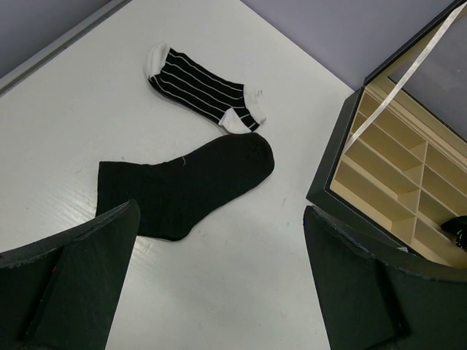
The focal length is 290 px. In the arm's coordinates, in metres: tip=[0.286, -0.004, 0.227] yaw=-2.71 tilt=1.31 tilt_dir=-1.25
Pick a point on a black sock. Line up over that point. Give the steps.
Black sock: pixel (176, 192)
Spot straight below the gripper: (153, 259)
Gap right in the image ~ 0.017 m
Gap up in the image ~ 0.082 m
Image right, in the arm's axes = (cos(yaw), sin(yaw)) = (cos(-2.71), sin(-2.71)) = (-0.908, -0.418)
Image up, in the arm's axes = (-sin(yaw), cos(yaw)) = (0.418, -0.908)
Move = gap right * image right + gap up * image up = 0.017 * (-0.908, -0.418) + 0.082 * (0.418, -0.908) = (0.019, -0.082) m
Goal = tip + move = (0.286, -0.004) + (0.019, -0.082) = (0.305, -0.086) m
Distance to move = sqrt(0.019**2 + (-0.082)**2) = 0.084 m
Already lined up (within 0.02 m)? 0.084 >= 0.02, so no
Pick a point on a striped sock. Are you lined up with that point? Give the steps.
Striped sock: pixel (226, 102)
Spot straight below the gripper: (153, 259)
Gap right in the image ~ 0.078 m
Gap up in the image ~ 0.236 m
Image right, in the arm's axes = (cos(yaw), sin(yaw)) = (cos(-2.71), sin(-2.71)) = (-0.908, -0.418)
Image up, in the arm's axes = (-sin(yaw), cos(yaw)) = (0.418, -0.908)
Move = gap right * image right + gap up * image up = 0.078 * (-0.908, -0.418) + 0.236 * (0.418, -0.908) = (0.028, -0.247) m
Goal = tip + move = (0.286, -0.004) + (0.028, -0.247) = (0.314, -0.251) m
Distance to move = sqrt(0.028**2 + (-0.247)**2) = 0.249 m
Lined up (within 0.02 m)? 0.249 >= 0.02, so no
